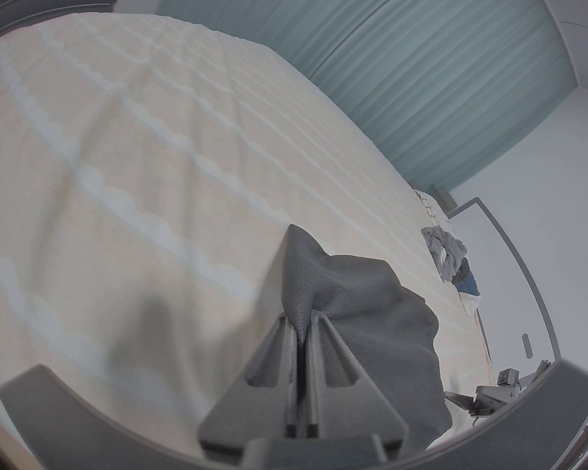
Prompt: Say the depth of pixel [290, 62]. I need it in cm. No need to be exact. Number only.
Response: 104

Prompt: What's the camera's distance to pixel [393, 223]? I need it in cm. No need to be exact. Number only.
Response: 42

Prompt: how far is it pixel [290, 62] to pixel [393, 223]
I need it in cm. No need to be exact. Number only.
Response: 141

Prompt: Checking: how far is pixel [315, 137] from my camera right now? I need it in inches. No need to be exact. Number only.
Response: 14

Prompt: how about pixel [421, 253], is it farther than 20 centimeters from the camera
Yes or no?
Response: yes

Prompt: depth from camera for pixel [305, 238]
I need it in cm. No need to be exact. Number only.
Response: 17

